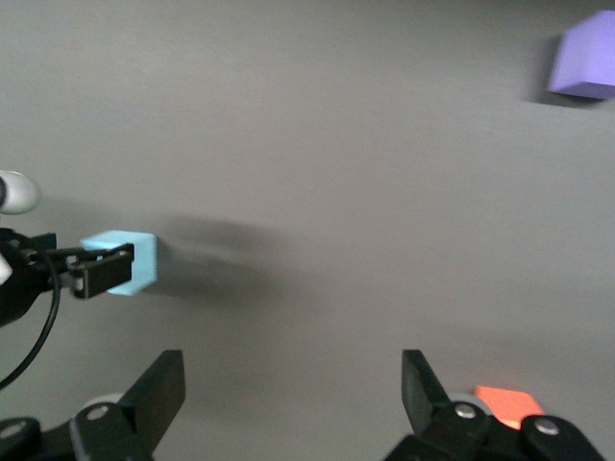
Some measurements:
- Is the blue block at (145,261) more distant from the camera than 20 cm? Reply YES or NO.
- YES
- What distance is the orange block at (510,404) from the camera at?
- 43.0 cm
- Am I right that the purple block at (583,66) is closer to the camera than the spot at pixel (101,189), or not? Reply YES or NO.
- YES
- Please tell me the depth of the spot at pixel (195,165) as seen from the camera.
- 44.9 cm
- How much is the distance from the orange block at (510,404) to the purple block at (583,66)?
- 36.7 cm
